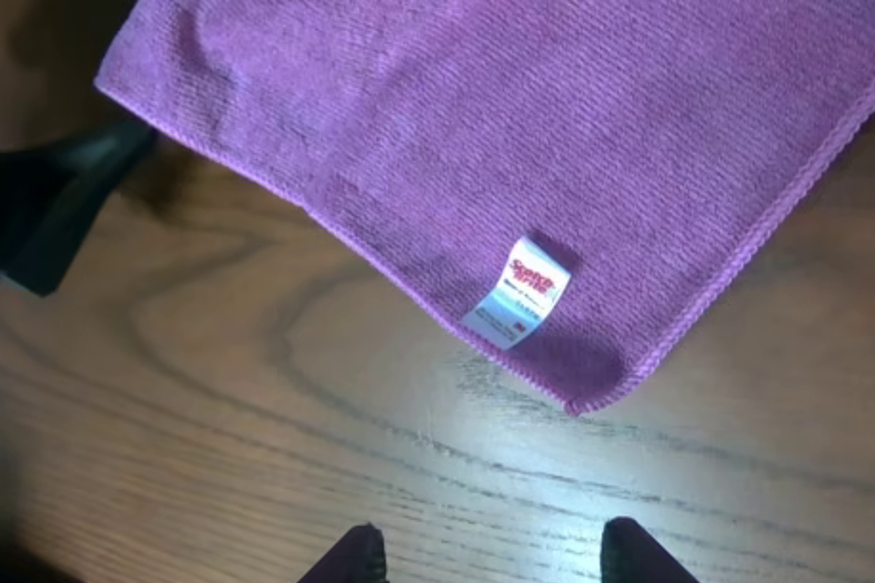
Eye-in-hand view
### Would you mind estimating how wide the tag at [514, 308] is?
Approximately 2.0 centimeters.

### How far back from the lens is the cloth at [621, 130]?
About 18.8 centimeters.

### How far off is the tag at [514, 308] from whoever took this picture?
It's about 20.6 centimeters away.

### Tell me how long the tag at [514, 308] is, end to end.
It's about 3.4 centimeters long.

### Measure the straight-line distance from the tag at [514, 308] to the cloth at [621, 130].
roughly 6.4 centimeters

